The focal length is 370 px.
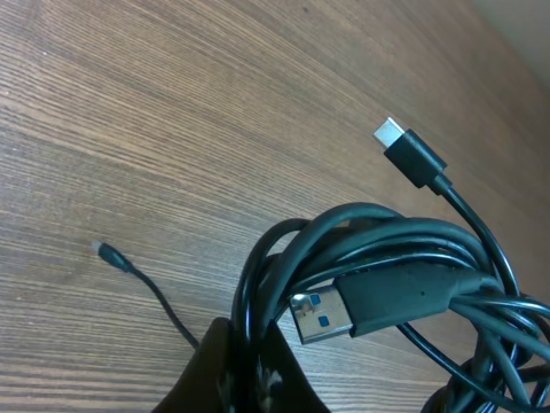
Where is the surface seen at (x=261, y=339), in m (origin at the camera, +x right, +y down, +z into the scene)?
(-0.003, 0.031, 0.086)

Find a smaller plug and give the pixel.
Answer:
(409,150)

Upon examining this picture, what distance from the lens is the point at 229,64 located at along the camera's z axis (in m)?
0.287

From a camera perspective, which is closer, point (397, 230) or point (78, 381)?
point (397, 230)

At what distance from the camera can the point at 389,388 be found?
368mm

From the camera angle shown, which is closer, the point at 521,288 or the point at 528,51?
the point at 521,288

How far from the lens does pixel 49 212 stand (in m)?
0.203

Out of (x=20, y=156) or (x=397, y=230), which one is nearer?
(x=397, y=230)

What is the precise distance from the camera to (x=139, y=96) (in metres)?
0.241

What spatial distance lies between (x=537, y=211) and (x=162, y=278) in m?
0.626

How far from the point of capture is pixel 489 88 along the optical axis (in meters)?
0.556

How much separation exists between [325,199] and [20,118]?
0.783 ft

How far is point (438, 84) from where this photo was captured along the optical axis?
472mm

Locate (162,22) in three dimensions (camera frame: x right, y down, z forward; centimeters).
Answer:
(-8.0, -13.0, 25.5)

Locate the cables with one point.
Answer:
(418, 288)

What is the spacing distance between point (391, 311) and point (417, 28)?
1.453ft

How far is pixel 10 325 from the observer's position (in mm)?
187

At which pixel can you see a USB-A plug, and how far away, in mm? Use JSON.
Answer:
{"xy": [384, 301], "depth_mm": 111}

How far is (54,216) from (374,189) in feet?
0.937

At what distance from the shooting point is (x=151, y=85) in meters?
0.247
